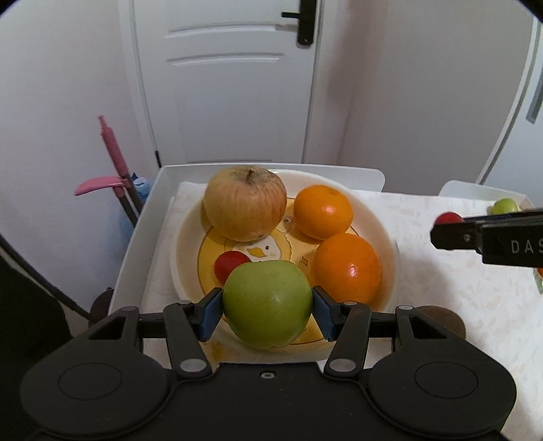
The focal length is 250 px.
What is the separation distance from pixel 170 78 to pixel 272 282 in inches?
44.25

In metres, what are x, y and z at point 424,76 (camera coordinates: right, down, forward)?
(0.422, -0.428, 0.482)

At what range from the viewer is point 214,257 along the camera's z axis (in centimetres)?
22.8

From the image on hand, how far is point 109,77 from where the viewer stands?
703mm

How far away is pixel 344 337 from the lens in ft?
0.250

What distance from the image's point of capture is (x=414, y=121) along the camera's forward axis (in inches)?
22.89

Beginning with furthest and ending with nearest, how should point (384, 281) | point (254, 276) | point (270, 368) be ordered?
point (384, 281) → point (254, 276) → point (270, 368)

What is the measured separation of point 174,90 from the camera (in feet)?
3.075

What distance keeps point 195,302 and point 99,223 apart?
33.13 inches

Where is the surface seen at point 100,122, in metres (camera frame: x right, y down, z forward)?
(-0.250, -0.170, 0.292)

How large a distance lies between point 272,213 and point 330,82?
102.1 centimetres

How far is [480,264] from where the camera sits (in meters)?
0.242

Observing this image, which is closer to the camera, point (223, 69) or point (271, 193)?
point (271, 193)

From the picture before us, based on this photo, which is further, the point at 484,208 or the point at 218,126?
the point at 218,126

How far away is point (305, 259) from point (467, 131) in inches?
19.25

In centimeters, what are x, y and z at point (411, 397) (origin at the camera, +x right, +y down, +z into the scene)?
(3.4, 3.8, 4.3)

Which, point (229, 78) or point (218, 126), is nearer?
point (229, 78)

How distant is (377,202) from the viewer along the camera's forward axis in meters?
0.296

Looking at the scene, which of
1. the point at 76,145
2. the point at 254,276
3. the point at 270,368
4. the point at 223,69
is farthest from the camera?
the point at 223,69

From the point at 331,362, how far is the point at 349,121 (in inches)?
48.43

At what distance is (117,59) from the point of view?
0.715m

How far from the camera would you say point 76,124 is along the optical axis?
58.5 cm

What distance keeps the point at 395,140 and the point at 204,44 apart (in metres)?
0.825
